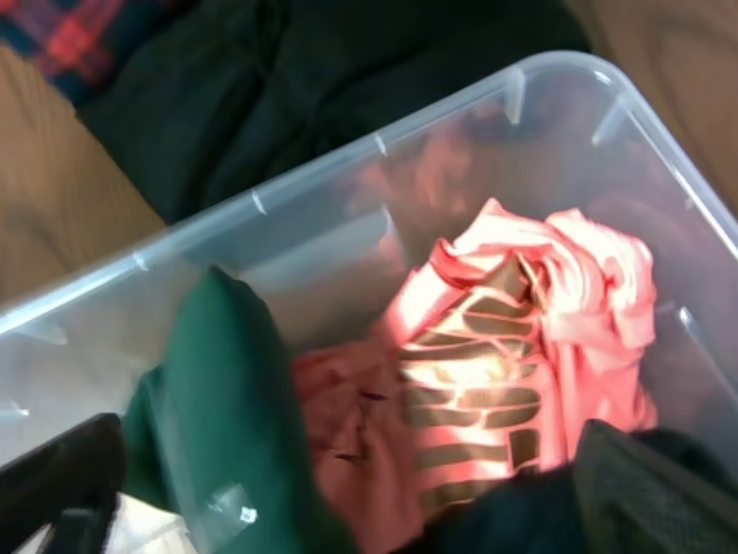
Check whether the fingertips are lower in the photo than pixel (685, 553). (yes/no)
no
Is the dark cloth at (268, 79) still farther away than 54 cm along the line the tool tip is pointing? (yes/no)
no
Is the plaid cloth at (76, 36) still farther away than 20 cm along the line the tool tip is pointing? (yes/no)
yes
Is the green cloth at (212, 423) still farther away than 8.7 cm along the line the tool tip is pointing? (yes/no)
no
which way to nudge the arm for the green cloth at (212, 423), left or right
left
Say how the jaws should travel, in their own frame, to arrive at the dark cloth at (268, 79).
53 mm left, 53 mm up and 258 mm forward
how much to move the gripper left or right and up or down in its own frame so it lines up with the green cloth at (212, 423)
46 mm left and 43 mm down
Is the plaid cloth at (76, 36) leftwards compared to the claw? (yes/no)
yes
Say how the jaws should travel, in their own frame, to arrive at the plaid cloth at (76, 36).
194 mm left, 80 mm up and 310 mm forward
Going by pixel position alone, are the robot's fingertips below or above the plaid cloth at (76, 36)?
below
